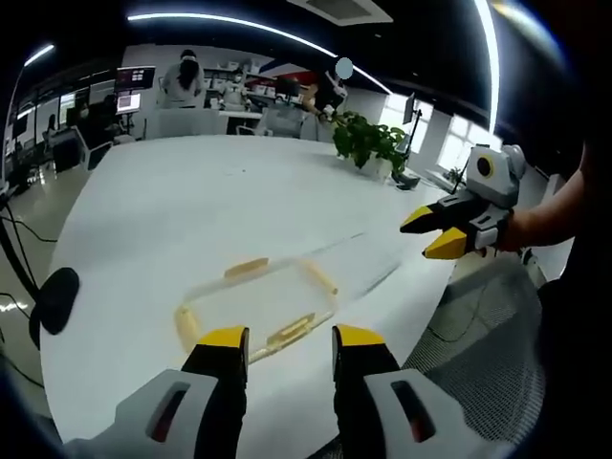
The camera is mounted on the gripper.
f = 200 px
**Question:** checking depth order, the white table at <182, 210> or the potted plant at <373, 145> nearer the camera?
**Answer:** It's the white table.

